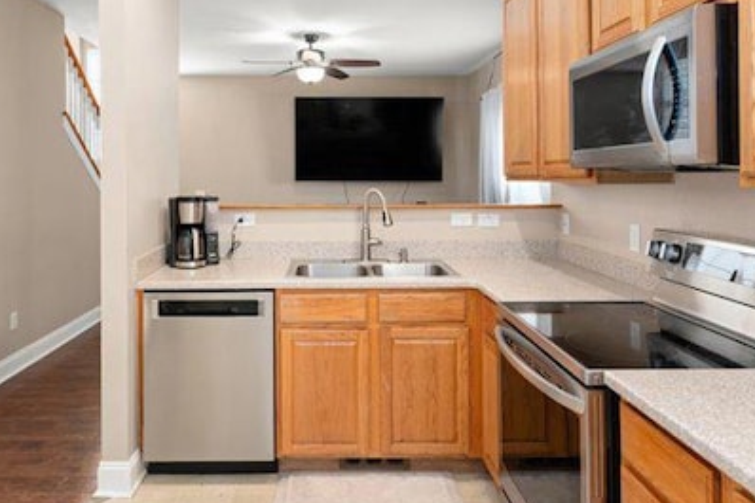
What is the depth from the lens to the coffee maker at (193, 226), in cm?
318.0
